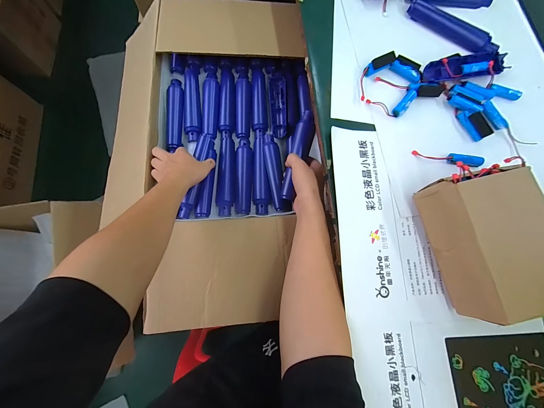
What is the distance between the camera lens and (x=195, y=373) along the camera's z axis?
0.426m

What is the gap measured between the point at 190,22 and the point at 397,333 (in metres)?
0.687

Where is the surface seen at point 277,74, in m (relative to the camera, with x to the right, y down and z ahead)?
(0.013, -0.301, 0.539)

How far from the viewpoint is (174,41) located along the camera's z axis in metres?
0.490

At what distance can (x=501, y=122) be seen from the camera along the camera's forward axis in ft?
1.194

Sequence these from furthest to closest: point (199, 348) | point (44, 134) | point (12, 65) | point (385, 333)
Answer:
1. point (44, 134)
2. point (12, 65)
3. point (199, 348)
4. point (385, 333)

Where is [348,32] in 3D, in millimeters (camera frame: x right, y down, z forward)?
(129, -289, 390)

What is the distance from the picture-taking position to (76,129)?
3.814 ft

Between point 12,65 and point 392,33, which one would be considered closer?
point 392,33

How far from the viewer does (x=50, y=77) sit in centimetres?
105.6

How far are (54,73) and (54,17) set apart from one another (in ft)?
0.801

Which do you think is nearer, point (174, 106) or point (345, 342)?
point (345, 342)

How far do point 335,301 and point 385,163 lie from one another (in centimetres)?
21.1

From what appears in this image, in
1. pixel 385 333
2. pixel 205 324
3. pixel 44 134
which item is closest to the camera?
pixel 385 333

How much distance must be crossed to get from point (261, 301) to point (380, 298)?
189 millimetres

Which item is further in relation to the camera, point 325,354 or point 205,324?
point 205,324

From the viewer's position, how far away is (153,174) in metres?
0.437

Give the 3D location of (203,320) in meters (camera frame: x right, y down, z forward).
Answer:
(-0.113, 0.192, 0.381)

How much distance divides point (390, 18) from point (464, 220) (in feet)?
1.206

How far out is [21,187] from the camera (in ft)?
2.957

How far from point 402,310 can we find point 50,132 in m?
1.466

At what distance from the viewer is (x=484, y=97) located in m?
0.373

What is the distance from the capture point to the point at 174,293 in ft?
1.281
